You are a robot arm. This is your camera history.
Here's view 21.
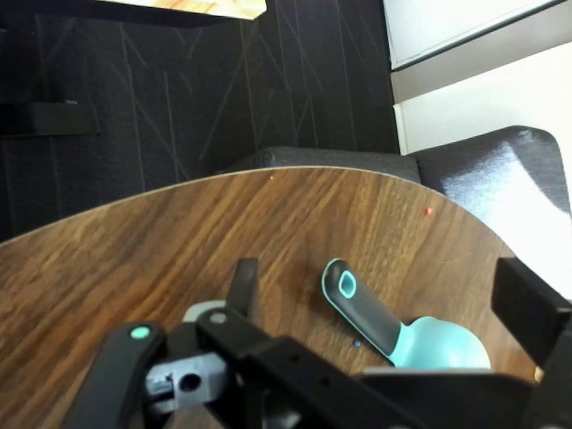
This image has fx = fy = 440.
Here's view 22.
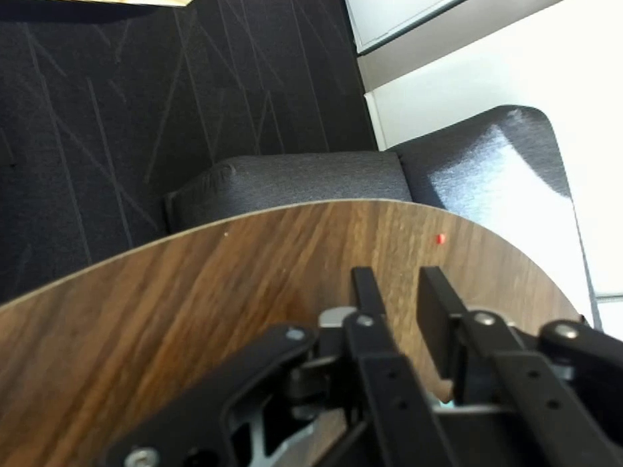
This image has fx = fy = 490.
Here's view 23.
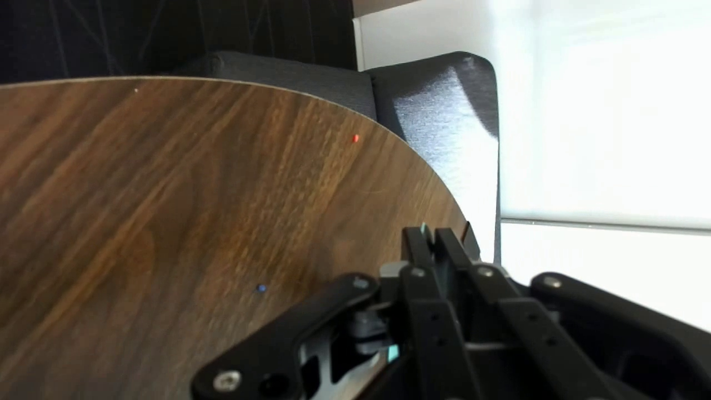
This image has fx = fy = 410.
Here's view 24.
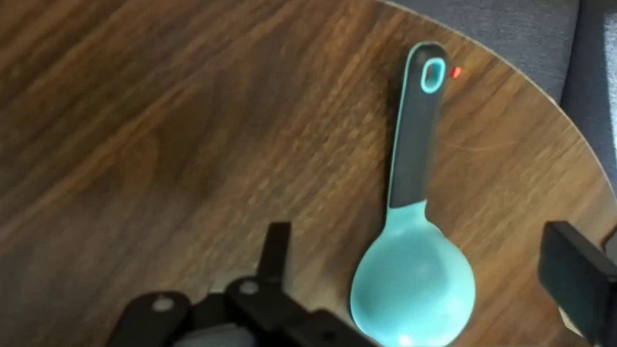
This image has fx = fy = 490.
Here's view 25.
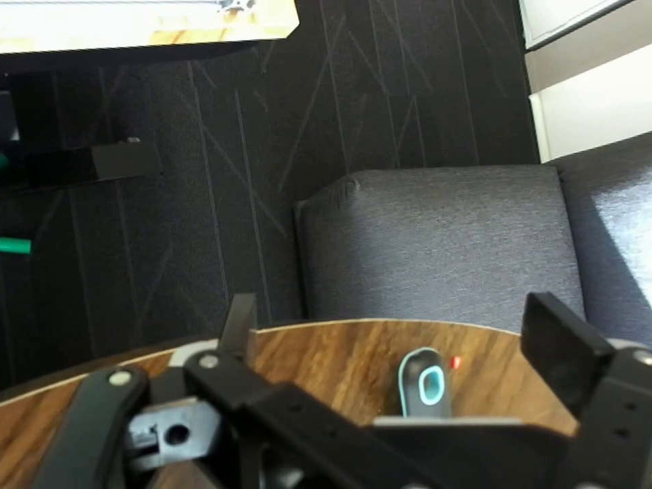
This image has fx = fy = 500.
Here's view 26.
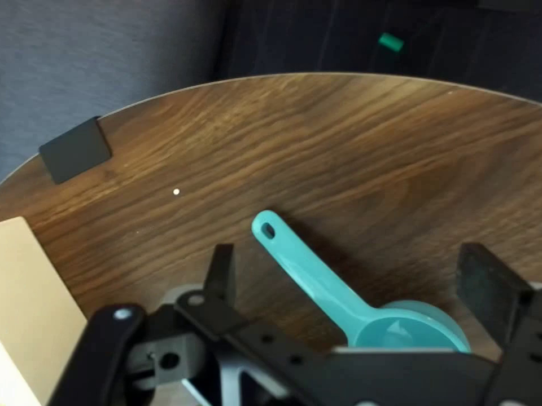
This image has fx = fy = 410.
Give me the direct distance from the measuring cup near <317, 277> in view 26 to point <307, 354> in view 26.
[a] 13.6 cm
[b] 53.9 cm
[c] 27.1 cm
a
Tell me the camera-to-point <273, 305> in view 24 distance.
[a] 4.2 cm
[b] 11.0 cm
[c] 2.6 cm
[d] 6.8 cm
b
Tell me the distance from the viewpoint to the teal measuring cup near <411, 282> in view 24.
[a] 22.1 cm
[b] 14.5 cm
a
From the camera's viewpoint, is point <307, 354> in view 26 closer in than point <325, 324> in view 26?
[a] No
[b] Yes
b
